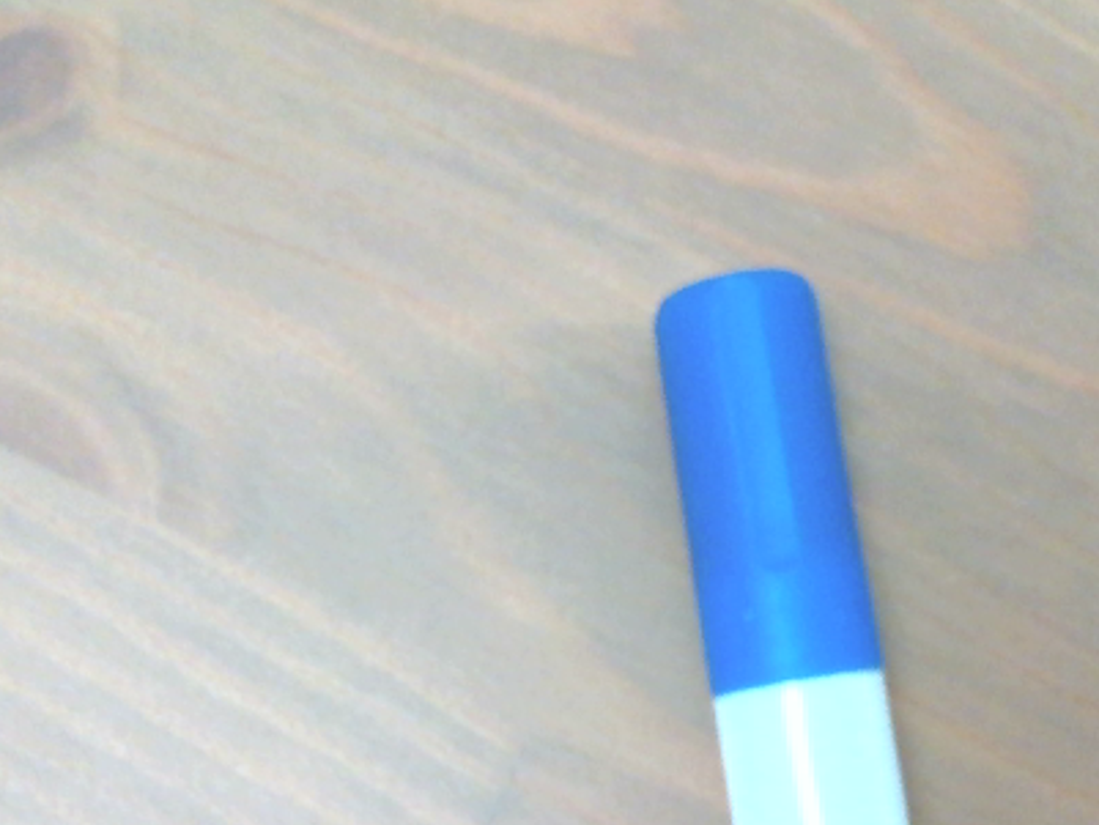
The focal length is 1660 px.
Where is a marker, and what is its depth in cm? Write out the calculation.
Location: (790, 631)
Edge pixels: (731, 808), (899, 782)
Span in the image = √((899 − 731)² + (808 − 782)²) = 170 px
Real span ≈ 1.4 cm
Depth = focal length × real span / span in the image = 1660 × 1.4 / 170 = 13.7 cm
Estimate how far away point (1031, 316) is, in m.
0.156
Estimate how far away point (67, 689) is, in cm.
14.7
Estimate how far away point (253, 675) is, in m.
0.148
